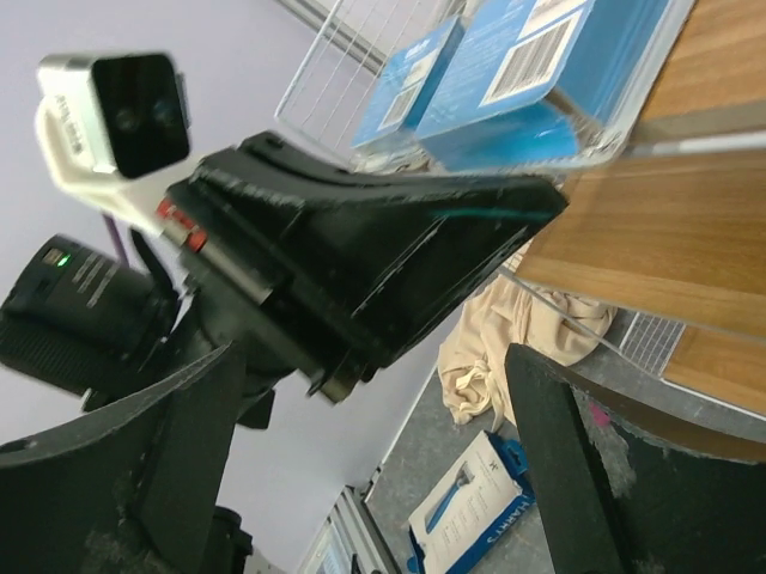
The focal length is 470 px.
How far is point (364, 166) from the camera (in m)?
0.312
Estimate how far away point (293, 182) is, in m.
0.166
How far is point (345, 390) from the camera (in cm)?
16.4
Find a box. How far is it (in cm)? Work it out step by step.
Position in the image: (485, 493)
Opposite edges: (438, 484), (501, 538)
Apparent span = √((501 − 438)² + (538 − 484)²) = 83 px
Actual span ≈ 11.7 cm
Distance from the camera = focal length × actual span / apparent span = 470 × 11.7 / 83 = 66.3 cm
